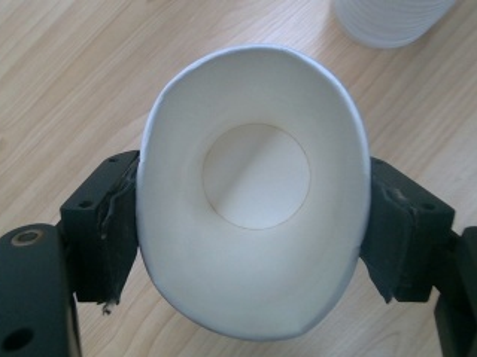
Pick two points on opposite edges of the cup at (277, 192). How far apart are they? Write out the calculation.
Real span ≈ 6.3 cm
Edges: (137, 192), (368, 192)
Apparent span = 368 − 137 = 231 px
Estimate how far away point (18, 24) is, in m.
0.255
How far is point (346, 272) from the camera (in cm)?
8.4
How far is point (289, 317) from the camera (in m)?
0.085
